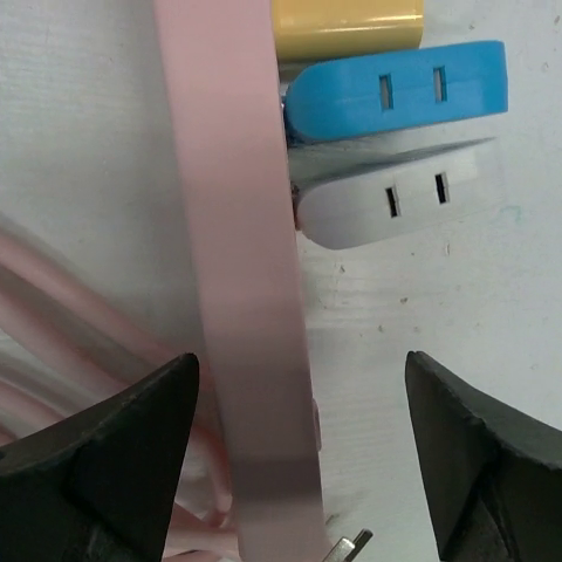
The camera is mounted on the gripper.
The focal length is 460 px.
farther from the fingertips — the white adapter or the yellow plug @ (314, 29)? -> the yellow plug
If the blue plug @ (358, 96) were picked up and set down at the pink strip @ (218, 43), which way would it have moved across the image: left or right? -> left
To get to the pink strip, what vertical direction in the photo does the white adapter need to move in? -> up
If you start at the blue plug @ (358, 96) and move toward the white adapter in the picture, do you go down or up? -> down
